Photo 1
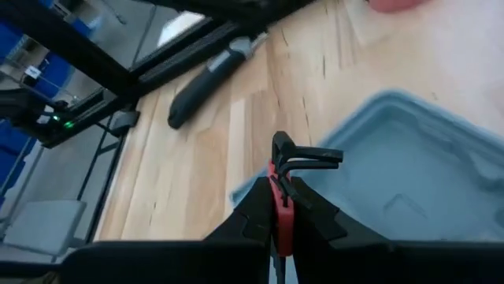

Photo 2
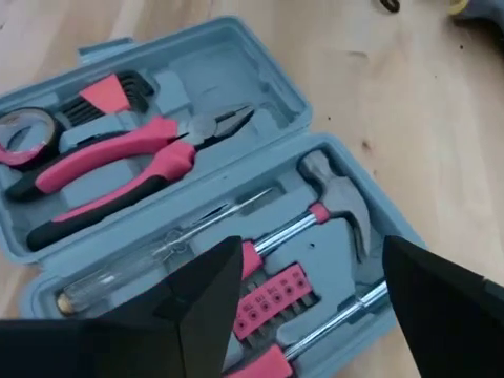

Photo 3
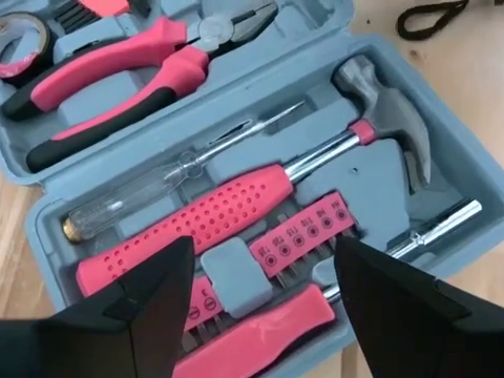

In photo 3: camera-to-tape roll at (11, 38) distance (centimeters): 18.5
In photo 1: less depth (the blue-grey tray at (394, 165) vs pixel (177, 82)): blue-grey tray at (394, 165)
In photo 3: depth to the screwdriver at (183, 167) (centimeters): 16.5
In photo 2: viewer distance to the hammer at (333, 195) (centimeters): 20.5
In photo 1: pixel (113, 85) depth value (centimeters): 36.9
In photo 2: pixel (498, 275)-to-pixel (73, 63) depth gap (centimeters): 7.5
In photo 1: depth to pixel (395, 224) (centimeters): 13.2
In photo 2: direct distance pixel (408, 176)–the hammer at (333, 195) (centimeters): 7.5
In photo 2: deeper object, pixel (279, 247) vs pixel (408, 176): pixel (408, 176)
